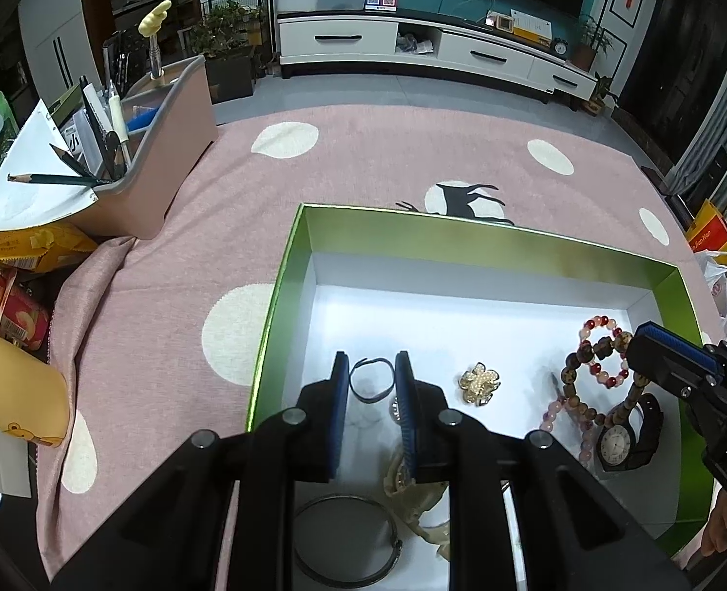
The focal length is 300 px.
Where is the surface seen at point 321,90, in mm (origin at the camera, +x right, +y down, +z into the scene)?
(-212, -990, 1202)

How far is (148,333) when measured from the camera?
16.9cm

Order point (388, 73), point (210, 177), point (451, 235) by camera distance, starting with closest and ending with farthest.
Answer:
point (451, 235), point (210, 177), point (388, 73)

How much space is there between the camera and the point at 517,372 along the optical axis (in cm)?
16.9

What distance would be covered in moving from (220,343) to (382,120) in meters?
0.277

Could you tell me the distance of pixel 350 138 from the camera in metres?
0.273

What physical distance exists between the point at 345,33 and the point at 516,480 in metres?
1.671

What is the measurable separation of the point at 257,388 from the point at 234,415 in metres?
0.081

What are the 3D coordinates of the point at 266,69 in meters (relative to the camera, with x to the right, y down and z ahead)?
(-0.552, -1.249, 1.258)

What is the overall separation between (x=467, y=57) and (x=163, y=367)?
1.823 meters

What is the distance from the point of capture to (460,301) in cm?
19.0

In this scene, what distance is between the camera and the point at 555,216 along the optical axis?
24.4cm

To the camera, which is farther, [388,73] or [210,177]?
[388,73]

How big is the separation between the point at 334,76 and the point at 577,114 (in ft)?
5.632

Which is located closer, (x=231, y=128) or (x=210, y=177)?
(x=210, y=177)

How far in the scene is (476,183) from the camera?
0.255m

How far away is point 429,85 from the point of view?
1303 mm

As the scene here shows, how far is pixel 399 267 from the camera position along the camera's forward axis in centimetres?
16.6

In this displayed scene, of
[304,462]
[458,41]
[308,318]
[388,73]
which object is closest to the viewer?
[304,462]

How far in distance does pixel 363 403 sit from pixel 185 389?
0.110m

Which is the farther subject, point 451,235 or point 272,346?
point 451,235

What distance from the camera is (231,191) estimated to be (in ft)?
0.763

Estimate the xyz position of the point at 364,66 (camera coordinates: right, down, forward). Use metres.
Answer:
(-0.001, -1.229, 1.270)
